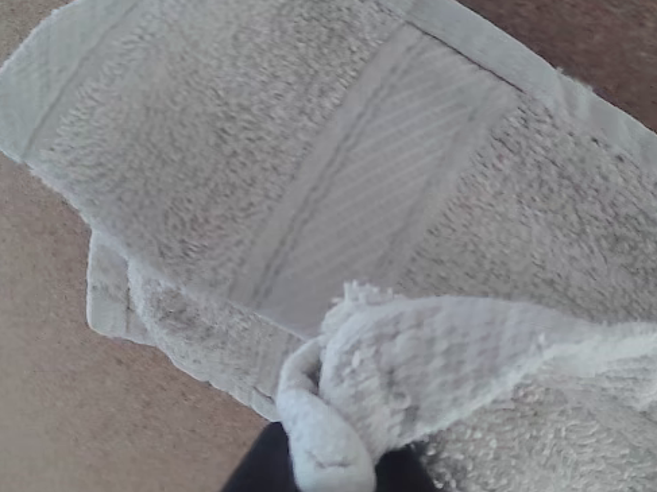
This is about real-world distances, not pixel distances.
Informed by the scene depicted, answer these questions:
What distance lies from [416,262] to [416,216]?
0.010 m

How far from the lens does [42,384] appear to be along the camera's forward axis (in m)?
0.257

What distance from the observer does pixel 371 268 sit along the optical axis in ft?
0.549

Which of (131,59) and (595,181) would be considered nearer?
(595,181)

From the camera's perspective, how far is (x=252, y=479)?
0.239ft

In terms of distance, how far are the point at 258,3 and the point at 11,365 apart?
7.05 inches

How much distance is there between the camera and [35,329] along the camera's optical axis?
0.814 ft

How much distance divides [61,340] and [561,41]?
7.42 inches

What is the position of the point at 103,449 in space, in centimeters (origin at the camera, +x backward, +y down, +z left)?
(-25.2, 7.4, 8.3)

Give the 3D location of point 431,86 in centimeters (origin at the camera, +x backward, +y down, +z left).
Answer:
(-15.6, -3.4, -2.2)

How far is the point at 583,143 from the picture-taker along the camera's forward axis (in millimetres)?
149

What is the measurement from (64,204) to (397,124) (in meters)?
0.118

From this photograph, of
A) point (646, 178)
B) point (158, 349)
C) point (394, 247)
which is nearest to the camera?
point (646, 178)

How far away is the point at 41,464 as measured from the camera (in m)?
0.276

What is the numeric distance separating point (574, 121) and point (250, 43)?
7.5 centimetres

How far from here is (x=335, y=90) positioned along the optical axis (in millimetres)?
162

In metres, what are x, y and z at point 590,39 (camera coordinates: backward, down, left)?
(-0.142, -0.044, -0.054)

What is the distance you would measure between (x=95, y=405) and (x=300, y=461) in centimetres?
18.7

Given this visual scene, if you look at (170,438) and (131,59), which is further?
(170,438)

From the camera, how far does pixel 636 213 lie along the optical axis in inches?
5.77

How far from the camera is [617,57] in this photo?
0.461 feet

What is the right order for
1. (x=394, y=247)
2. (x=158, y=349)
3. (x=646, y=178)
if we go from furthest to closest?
(x=158, y=349) > (x=394, y=247) > (x=646, y=178)

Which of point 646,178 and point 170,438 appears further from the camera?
point 170,438
